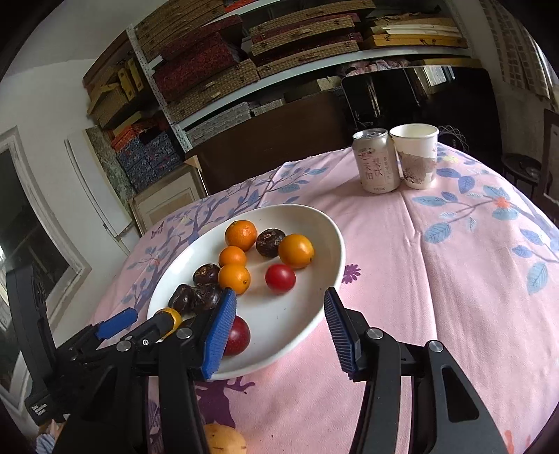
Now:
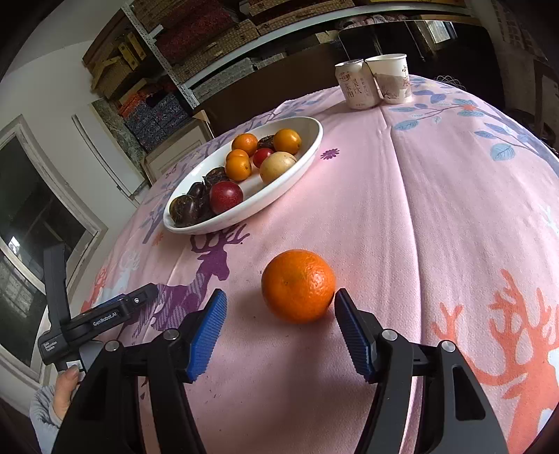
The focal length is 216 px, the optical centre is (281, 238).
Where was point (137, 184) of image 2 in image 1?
[124, 224]
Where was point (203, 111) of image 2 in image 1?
[195, 156]
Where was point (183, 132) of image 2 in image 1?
[174, 177]
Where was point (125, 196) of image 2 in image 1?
[111, 237]
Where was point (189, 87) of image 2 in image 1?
[183, 129]
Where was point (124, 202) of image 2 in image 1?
[109, 242]
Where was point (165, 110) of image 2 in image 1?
[157, 150]
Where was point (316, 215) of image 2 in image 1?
[335, 377]
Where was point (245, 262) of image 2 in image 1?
[253, 419]
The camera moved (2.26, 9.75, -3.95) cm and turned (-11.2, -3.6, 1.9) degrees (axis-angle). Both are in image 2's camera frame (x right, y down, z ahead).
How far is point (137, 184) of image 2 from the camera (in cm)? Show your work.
Match in image 1: (124, 224)
Lens distortion: too large to triangulate
Depth ≈ 130.7 cm
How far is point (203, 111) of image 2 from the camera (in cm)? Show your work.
Match in image 1: (195, 156)
Lens distortion: too large to triangulate
Depth ≈ 104.1 cm
